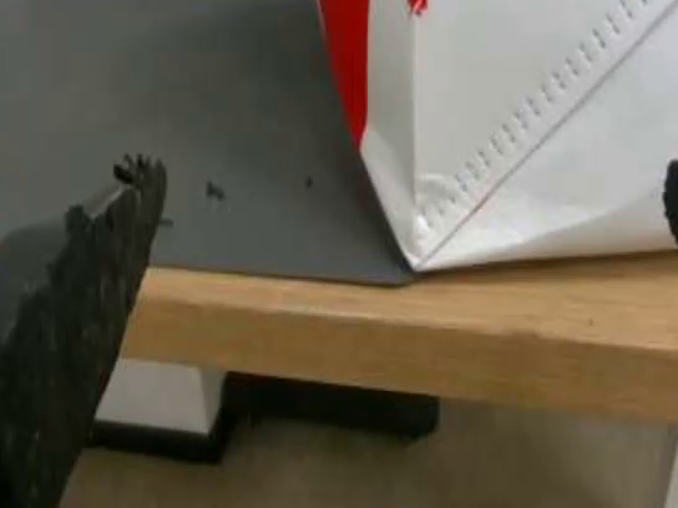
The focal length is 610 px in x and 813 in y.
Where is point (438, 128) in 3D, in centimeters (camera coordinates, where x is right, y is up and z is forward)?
(3.1, 3.0, 18.8)

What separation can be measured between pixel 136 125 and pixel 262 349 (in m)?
0.168

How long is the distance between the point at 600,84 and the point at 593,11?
17 millimetres

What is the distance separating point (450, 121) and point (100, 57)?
0.323 metres

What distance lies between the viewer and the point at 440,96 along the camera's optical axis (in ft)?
0.611

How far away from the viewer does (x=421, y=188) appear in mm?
194

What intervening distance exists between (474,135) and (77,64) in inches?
12.98

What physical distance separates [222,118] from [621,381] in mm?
223

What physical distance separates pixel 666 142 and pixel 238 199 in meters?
0.162

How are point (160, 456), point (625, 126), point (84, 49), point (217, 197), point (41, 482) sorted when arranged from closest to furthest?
point (41, 482)
point (625, 126)
point (217, 197)
point (84, 49)
point (160, 456)

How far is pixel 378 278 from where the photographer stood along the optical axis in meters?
0.210

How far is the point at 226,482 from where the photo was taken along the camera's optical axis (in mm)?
1183

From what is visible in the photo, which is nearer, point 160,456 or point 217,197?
point 217,197

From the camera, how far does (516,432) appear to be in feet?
4.099

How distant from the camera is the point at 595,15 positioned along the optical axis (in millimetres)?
177

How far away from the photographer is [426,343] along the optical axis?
18.7 cm

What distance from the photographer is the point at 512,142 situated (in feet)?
0.619

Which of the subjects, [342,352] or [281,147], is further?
[281,147]

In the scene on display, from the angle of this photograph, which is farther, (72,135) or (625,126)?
(72,135)

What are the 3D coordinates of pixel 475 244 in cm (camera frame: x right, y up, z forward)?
(4.5, 0.2, 19.7)

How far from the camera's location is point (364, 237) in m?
0.229

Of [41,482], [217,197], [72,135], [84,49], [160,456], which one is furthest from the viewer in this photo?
[160,456]

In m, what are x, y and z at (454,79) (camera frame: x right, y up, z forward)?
(0.036, 0.041, 0.185)
